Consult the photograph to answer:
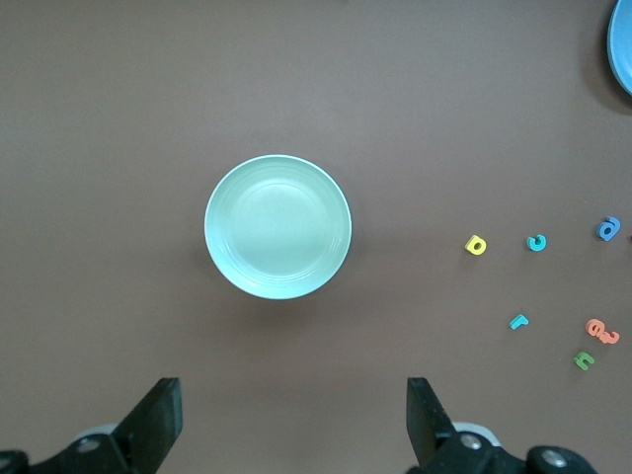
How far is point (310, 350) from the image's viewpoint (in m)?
0.575

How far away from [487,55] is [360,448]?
612 mm

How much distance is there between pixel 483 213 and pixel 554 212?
107 millimetres

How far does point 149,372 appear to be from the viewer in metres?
0.571

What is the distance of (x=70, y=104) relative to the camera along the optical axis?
50.1 cm

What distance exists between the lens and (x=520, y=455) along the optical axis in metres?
0.622

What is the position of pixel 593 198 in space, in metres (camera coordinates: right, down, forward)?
(0.401, -0.062, 0.553)

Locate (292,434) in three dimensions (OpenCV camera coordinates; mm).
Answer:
(-41, 303, 598)

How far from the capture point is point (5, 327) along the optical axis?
1.804ft

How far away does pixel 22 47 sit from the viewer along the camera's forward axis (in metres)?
0.487

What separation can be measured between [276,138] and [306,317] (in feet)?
0.850

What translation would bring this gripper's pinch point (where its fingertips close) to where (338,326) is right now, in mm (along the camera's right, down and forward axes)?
(39, 64, 406)

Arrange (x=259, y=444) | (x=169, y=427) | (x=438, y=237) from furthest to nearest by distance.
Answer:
(x=259, y=444) → (x=438, y=237) → (x=169, y=427)

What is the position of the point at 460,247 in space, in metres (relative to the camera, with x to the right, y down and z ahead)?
(0.207, 0.009, 0.557)

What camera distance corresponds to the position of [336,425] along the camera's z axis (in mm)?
599

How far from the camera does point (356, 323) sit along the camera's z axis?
1.872 ft

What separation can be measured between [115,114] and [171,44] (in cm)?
11.8

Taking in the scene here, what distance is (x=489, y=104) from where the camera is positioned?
0.524m

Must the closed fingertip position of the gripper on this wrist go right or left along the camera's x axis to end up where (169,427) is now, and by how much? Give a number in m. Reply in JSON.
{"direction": "left", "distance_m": 0.044}

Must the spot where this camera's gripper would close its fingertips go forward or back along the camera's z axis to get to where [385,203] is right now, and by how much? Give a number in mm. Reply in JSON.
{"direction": "forward", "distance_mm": 377}

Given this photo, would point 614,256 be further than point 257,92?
Yes

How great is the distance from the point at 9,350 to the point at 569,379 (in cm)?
85.5

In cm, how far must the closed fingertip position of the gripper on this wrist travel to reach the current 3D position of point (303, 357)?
42.8

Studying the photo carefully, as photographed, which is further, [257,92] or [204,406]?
[204,406]

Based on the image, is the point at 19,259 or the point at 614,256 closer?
the point at 19,259

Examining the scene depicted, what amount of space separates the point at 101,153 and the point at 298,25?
314mm

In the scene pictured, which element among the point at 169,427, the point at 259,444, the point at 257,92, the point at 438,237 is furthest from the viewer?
the point at 259,444
